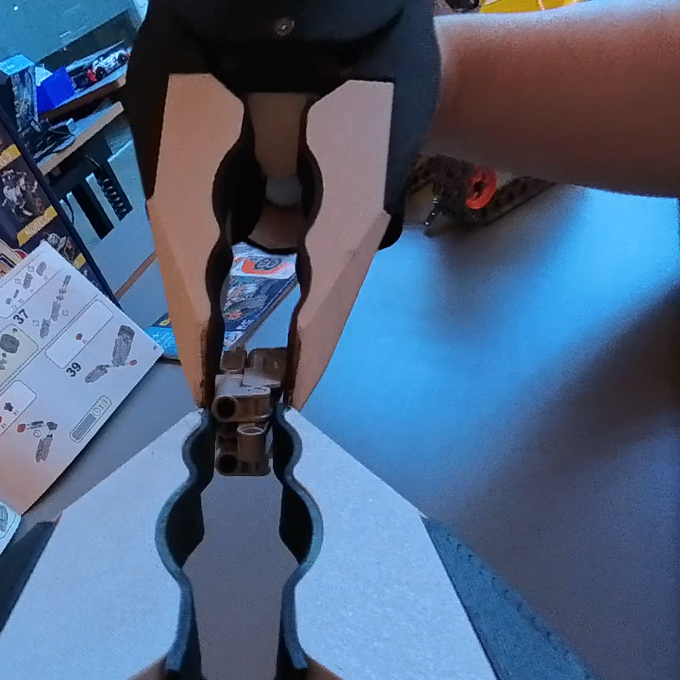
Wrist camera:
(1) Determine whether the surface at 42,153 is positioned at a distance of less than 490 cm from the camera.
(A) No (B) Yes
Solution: B
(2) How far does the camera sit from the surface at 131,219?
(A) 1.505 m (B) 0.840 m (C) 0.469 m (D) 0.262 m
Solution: B
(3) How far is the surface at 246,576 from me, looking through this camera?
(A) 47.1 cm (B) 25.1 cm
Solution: B
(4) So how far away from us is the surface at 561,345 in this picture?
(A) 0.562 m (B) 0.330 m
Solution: B
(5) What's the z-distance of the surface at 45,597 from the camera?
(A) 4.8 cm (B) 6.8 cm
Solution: B
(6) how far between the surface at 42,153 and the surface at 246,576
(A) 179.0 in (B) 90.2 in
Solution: B
